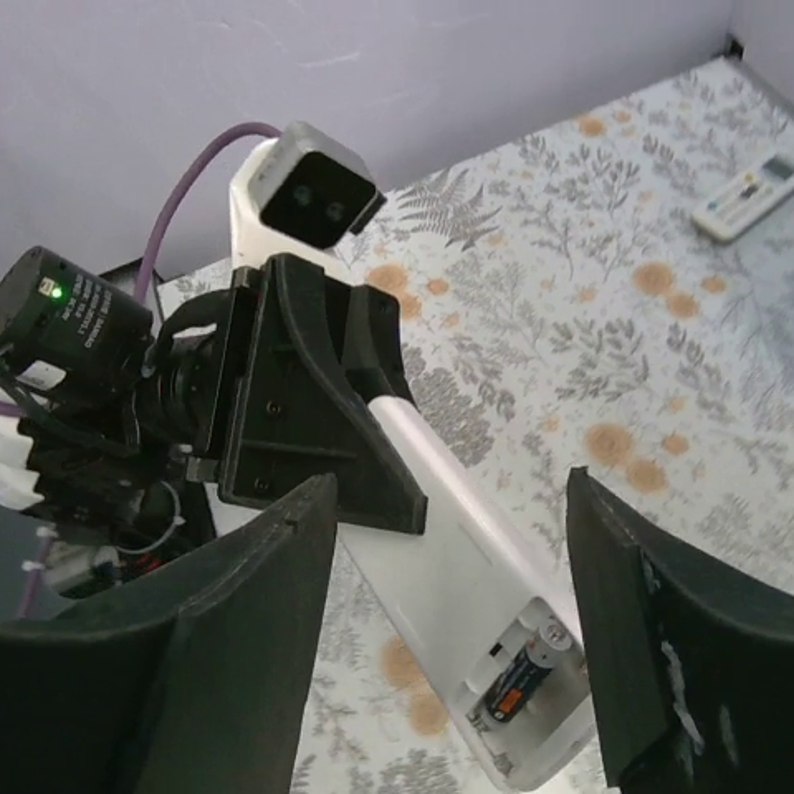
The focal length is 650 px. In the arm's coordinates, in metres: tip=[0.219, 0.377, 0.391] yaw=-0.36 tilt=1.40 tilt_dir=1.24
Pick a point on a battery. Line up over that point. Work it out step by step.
Battery: at (540, 657)
Spot straight below the gripper: (477, 560)
Offset right in the picture ≈ 0.017 m
Offset up in the picture ≈ -0.028 m
Picture right, in the arm's axes = (cos(yaw), sin(yaw)) = (cos(-0.36), sin(-0.36)) = (0.936, -0.352)
Picture up, in the arm's axes = (-sin(yaw), cos(yaw)) = (0.352, 0.936)
Move = offset right · picture right + offset up · picture up = 0.017 · (0.936, -0.352) + (-0.028) · (0.352, 0.936) = (0.006, -0.032) m
Goal = tip + move = (0.219, 0.377) + (0.006, -0.032) = (0.225, 0.345) m
Length of the move = √(0.006² + (-0.032)²) = 0.033 m
Lined up already (within 0.02 m)? 0.033 ≥ 0.02, so no
